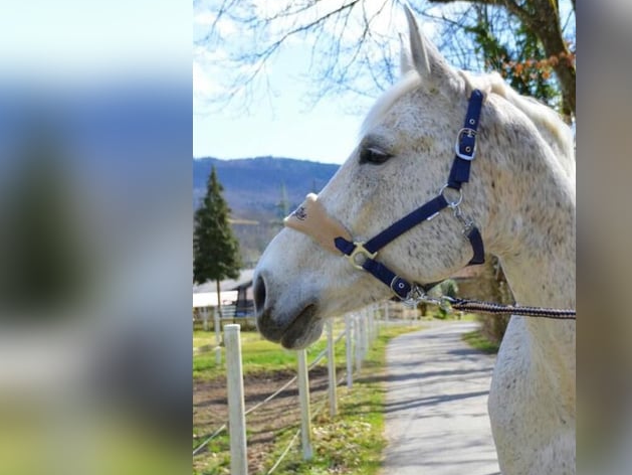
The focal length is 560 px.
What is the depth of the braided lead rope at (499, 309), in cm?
154.8
